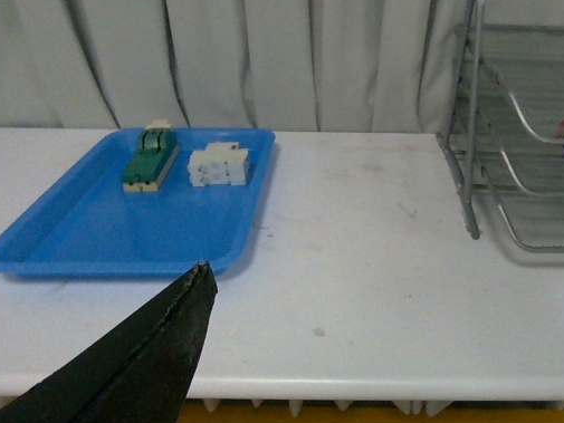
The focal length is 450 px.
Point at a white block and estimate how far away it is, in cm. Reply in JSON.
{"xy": [219, 165], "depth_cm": 60.7}
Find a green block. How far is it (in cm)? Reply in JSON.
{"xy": [150, 160], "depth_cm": 62.2}
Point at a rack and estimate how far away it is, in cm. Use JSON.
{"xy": [472, 124], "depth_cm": 54.9}
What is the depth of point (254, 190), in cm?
56.4
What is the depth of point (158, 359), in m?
0.077
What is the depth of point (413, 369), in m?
0.376
